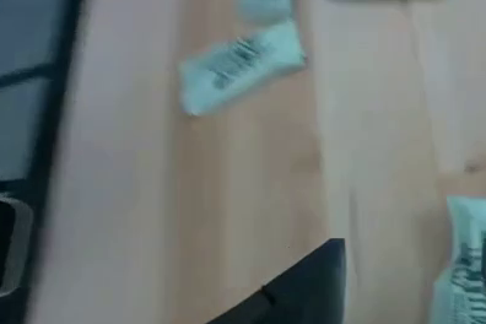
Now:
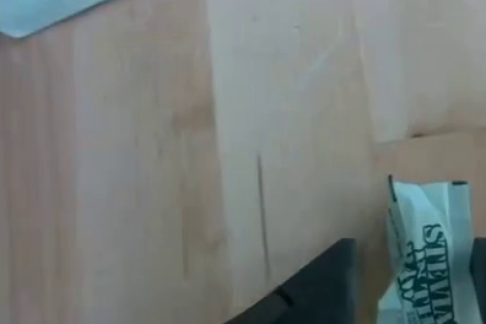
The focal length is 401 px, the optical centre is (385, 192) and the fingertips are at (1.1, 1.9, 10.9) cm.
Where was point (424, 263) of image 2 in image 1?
[479, 259]
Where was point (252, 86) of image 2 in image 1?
[349, 136]
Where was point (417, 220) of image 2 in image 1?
[475, 227]
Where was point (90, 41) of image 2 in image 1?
[241, 115]
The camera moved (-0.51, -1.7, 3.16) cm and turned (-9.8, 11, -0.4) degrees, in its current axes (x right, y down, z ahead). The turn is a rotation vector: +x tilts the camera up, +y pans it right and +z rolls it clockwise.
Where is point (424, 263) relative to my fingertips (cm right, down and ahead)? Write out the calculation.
In image 1: (479, 259)
Lens distortion: small
Without the rotation = (479, 259) rotated by (9.8, -11, 0.4) degrees = (399, 189)
Shift in y = 189 − 263 = -74 px
Pixels from centre = 189 − 192 = -3 px
Depth = (focal length × move down − pixels from centre × move ahead) / shift = (401 × (-1.7) − (-3) × 3.16) / (-74) = (-681.7 − (-9.48)) / (-74) = -672.22 / (-74) = 9.1 cm
Right of the camera = (x − centre x) × depth / focal length = (424 − 385) × 9.1 / 401 = 0.9 cm
Down from the camera = (y − centre y) × depth / focal length = (263 − 192) × 9.1 / 401 = 1.6 cm
Offset = (right, down, depth) − fingertips = (0.9, 1.6, 9.1) − (1.1, 1.9, 10.9) = (-0.2, -0.3, -1.8) cm
Would the fingertips close on that exact spot? yes
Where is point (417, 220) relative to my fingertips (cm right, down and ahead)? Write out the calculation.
In image 1: (475, 227)
Lens distortion: small
Without the rotation = (475, 227) rotated by (9.8, -11, 0.4) degrees = (396, 158)
Shift in y = 158 − 220 = -62 px
Pixels from centre = 158 − 192 = -34 px
Depth = (focal length × move down − pixels from centre × move ahead) / shift = (401 × (-1.7) − (-34) × 3.16) / (-62) = (-681.7 − (-107.44)) / (-62) = -574.26 / (-62) = 9.3 cm
Right of the camera = (x − centre x) × depth / focal length = (417 − 385) × 9.3 / 401 = 0.7 cm
Down from the camera = (y − centre y) × depth / focal length = (220 − 192) × 9.3 / 401 = 0.6 cm
Offset = (right, down, depth) − fingertips = (0.7, 0.6, 9.3) − (1.1, 1.9, 10.9) = (-0.4, -1.3, -1.6) cm
Would the fingertips close on that exact spot? maybe
